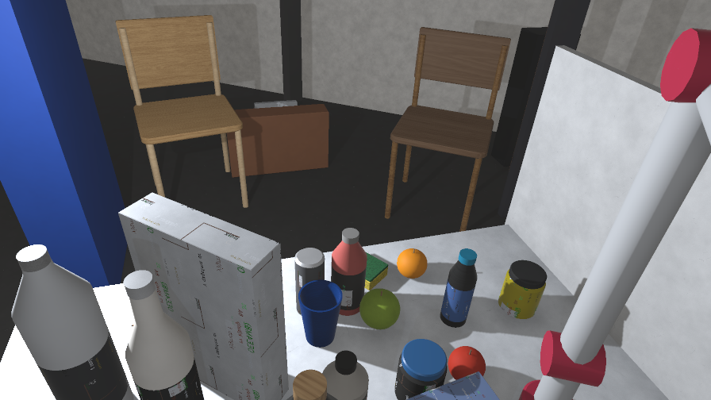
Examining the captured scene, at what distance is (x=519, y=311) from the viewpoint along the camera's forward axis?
872 millimetres

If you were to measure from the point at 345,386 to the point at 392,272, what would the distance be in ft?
1.250

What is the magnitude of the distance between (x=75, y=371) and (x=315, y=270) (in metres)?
0.370

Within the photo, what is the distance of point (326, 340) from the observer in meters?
0.804

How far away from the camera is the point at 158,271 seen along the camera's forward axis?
0.633 m

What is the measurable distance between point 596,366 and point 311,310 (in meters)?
0.417

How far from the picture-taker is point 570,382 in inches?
25.20

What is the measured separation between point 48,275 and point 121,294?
0.382 metres

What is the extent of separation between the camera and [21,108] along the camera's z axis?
130.1 cm

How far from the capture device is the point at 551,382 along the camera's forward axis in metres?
0.661

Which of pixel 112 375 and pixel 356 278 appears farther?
pixel 356 278

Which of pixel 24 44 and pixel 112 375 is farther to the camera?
pixel 24 44

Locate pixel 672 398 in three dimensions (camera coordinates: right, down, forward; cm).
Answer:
(51.9, 32.5, 75.3)

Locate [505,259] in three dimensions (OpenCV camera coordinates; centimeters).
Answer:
(33.6, 13.5, 103.2)

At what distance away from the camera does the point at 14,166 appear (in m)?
1.383

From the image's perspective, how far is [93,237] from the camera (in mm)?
1593

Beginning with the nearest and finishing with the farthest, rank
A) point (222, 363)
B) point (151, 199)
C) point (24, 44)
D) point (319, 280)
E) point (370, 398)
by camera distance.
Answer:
point (151, 199)
point (222, 363)
point (370, 398)
point (319, 280)
point (24, 44)
